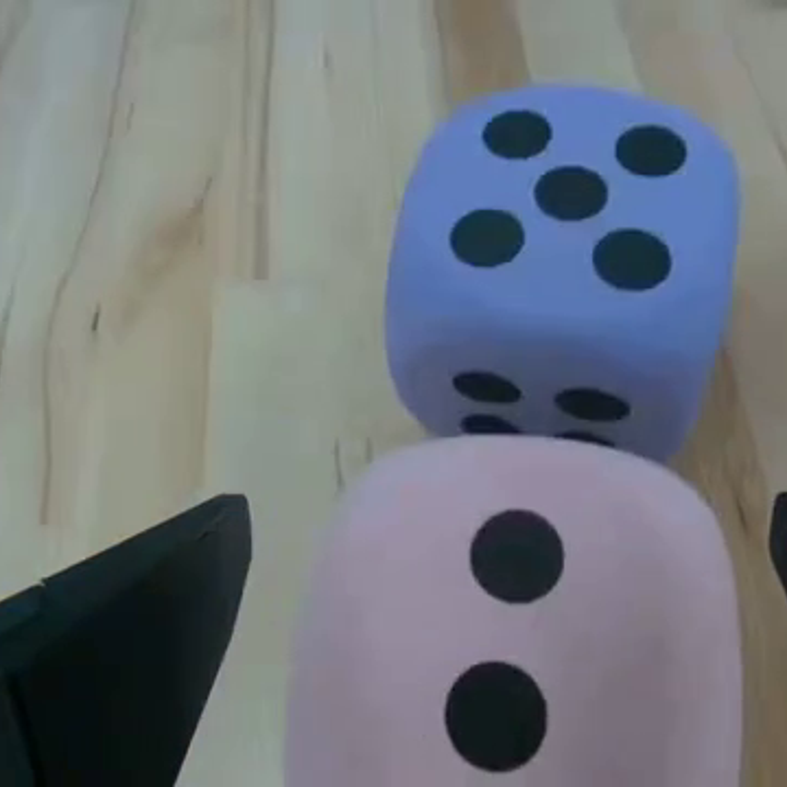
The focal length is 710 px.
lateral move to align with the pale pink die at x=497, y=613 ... 0.3 cm to the left.
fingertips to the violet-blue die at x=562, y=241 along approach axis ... 6.8 cm.
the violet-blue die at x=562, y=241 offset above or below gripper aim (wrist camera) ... 3.4 cm up.
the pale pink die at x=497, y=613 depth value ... 12.6 cm.
